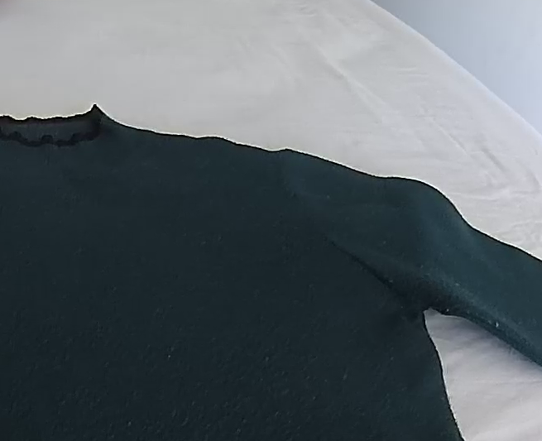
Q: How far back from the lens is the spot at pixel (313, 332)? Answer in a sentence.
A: Its depth is about 11 in.
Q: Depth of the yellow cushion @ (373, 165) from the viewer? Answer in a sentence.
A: There isn't a yellow cushion in this view.
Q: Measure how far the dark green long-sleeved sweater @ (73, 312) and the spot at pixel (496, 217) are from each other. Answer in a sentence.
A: I'd say 15 in.
